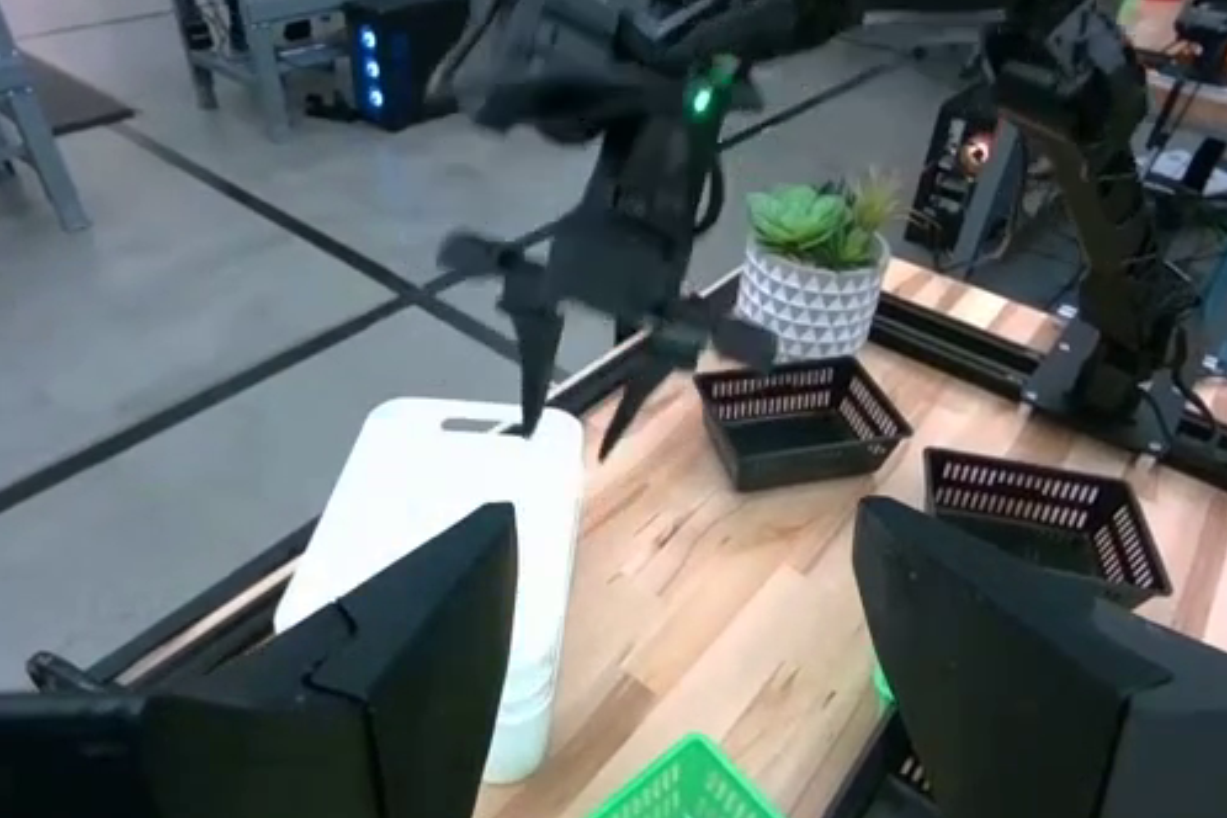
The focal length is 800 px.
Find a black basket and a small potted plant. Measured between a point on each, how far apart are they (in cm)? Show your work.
Black basket: at (804, 422), depth ≈ 72.7 cm
Small potted plant: at (814, 267), depth ≈ 70.5 cm
Gap across the image ≈ 13.8 cm
Depth gap = 72.7 - 70.5 = 2.2 cm
Total distance = sqrt(gap across the image^2 + depth gap^2) = sqrt(13.8^2 + 2.2^2) = 14.0 cm
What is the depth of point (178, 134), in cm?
342.6
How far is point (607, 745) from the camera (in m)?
0.48
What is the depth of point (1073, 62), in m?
0.47
